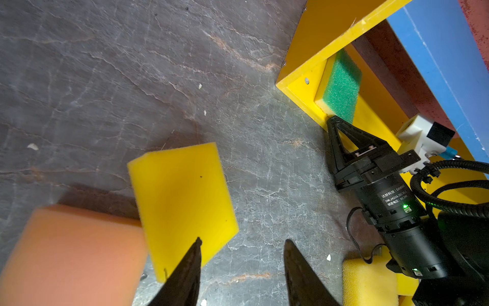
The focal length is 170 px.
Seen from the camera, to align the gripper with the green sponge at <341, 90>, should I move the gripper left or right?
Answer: right
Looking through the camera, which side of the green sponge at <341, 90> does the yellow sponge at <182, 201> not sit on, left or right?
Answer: right
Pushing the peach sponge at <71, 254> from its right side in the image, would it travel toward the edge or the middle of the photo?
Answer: the edge
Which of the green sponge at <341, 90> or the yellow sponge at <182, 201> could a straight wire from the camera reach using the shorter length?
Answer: the yellow sponge
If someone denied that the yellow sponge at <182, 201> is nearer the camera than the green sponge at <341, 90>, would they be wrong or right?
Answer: wrong
